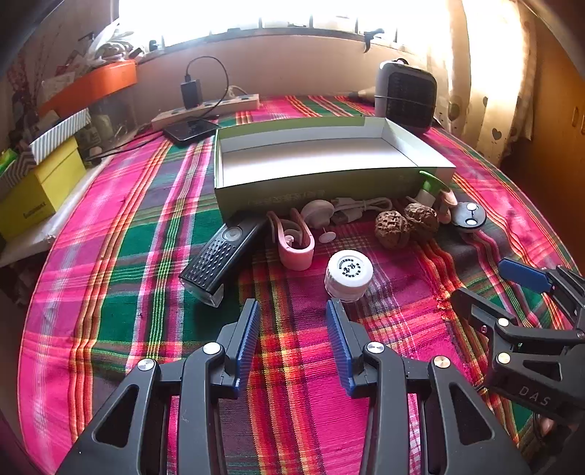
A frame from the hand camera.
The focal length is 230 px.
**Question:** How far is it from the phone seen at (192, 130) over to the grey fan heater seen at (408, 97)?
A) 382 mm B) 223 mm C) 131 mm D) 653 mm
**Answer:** A)

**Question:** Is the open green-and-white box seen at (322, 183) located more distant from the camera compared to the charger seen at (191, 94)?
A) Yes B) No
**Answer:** B)

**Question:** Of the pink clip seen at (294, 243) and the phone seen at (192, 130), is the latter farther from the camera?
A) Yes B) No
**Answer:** A)

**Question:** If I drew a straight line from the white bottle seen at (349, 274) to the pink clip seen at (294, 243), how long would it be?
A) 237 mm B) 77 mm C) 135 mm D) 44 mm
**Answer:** D)

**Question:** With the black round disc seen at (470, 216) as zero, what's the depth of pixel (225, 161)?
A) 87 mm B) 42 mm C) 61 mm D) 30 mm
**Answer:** A)

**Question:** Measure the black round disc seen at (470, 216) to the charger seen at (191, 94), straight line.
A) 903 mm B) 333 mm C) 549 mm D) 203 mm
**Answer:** C)

